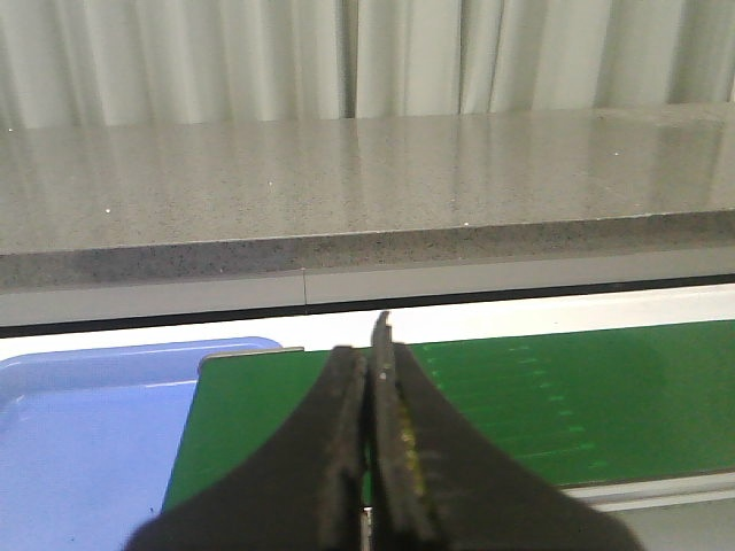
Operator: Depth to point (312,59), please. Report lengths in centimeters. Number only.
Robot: 107.6
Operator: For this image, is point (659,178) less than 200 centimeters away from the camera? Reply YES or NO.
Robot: YES
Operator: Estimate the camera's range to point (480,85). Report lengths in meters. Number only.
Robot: 1.128
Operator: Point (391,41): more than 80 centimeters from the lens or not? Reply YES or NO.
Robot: YES
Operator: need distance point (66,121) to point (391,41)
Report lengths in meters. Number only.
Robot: 0.651
